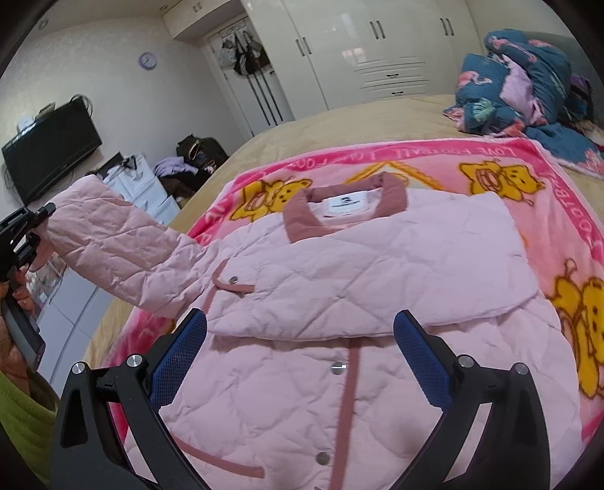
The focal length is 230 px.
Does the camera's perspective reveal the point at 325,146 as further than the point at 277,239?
Yes

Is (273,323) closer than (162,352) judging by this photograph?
No

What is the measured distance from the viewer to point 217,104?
2.60 metres

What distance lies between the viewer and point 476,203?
265 mm

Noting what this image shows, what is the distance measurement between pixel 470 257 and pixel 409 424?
0.19 m

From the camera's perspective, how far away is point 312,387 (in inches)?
8.06

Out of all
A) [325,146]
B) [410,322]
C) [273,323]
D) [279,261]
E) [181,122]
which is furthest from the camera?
[181,122]

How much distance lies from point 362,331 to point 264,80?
335.9 cm

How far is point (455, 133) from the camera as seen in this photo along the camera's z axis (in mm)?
607

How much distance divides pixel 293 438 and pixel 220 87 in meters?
3.72

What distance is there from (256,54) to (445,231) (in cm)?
329.3

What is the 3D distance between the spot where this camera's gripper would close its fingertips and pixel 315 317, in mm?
116

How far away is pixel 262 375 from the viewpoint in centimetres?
23.0

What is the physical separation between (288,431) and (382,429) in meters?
0.09

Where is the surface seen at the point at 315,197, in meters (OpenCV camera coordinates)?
(0.031, -0.106, 0.481)

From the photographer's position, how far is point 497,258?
0.20 metres

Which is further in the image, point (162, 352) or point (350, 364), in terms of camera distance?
point (350, 364)

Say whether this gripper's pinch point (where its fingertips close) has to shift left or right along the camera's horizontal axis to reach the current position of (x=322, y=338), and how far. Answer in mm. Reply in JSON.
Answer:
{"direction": "right", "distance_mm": 23}

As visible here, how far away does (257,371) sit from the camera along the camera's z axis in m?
0.24

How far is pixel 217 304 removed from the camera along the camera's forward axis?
11.22 inches

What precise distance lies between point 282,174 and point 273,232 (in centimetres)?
29.6

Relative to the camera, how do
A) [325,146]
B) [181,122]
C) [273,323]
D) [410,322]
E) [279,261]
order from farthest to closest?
[181,122] → [325,146] → [279,261] → [273,323] → [410,322]

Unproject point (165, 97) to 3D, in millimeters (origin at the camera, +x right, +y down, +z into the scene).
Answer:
(-1435, -1610, 1773)

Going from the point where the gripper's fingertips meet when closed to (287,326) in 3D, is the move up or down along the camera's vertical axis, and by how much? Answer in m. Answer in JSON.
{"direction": "down", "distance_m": 0.050}

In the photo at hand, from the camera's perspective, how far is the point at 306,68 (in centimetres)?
190.3

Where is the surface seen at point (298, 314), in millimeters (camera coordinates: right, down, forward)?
(-2, 73, 247)

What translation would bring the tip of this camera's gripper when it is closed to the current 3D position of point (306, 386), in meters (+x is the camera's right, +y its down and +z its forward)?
(0.005, 0.106, 0.078)
